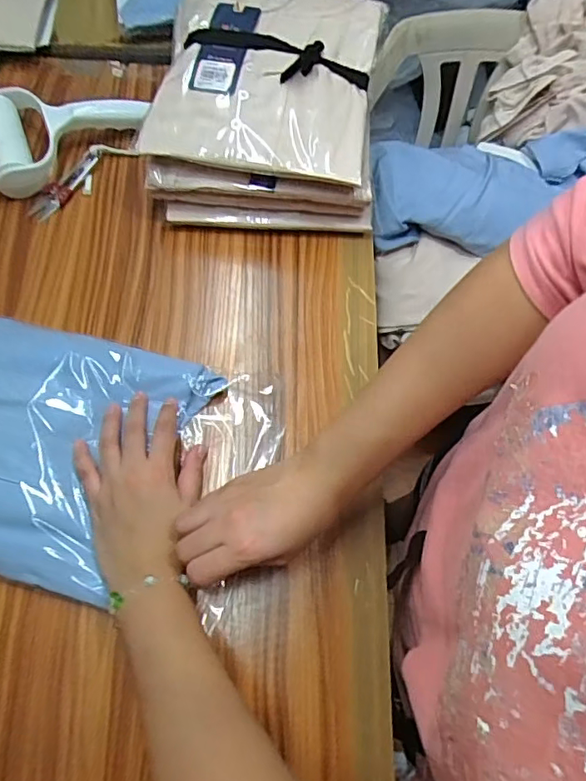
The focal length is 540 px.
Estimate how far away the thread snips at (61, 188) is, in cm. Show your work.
Edges: (30, 216), (100, 154)
Real size ≈ 9.6 cm
Apparent size = √((100 − 30)² + (216 − 154)²) = 94 px
Depth = focal length × real size / apparent size = 540 × 9.6 / 94 = 55.1 cm
